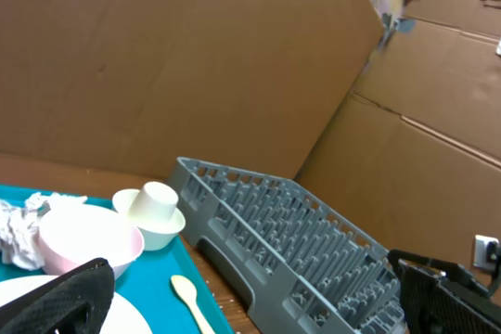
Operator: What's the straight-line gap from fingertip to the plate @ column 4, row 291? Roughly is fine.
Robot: 30 cm
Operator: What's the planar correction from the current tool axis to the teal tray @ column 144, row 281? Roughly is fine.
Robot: 15 cm left, 24 cm down
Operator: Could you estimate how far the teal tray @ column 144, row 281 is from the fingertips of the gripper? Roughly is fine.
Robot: 36 cm
